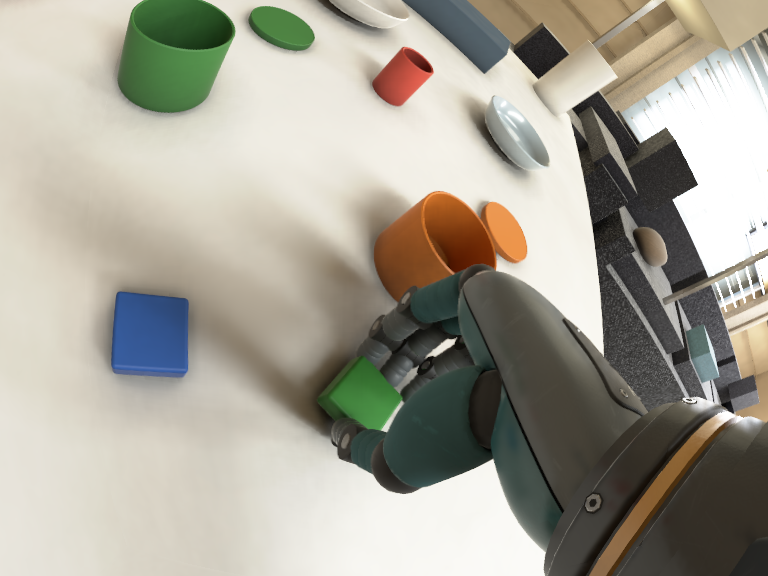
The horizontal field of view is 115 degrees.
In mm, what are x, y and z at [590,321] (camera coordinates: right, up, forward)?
(269, -44, 445)

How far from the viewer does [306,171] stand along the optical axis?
9.68 inches

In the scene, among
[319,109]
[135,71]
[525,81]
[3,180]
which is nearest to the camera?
[3,180]

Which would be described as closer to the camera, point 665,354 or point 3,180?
point 3,180

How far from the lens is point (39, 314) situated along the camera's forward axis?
0.118 m

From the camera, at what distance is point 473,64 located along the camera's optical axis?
0.595 m

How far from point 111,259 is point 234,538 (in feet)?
0.459

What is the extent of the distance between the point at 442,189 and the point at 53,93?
31.9 cm

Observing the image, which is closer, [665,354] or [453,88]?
[453,88]

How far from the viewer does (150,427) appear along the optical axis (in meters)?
0.134

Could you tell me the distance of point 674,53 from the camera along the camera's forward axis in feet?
4.895

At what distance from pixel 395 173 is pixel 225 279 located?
0.177 meters

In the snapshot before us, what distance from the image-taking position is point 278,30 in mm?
281

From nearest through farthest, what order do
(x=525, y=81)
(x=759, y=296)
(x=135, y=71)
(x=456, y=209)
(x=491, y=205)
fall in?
(x=135, y=71)
(x=456, y=209)
(x=491, y=205)
(x=525, y=81)
(x=759, y=296)

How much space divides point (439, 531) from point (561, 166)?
66.6cm

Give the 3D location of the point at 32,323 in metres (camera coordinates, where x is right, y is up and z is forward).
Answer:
(-0.152, -0.015, 0.114)

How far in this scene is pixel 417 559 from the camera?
180mm

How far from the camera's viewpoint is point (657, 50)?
1.559 meters

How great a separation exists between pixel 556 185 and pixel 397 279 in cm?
46.7

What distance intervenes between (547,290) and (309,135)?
293mm

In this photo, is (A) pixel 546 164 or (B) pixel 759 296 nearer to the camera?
(A) pixel 546 164

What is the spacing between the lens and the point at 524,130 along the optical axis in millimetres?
510

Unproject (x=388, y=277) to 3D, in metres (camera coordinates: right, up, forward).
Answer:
(0.003, 0.007, 0.240)
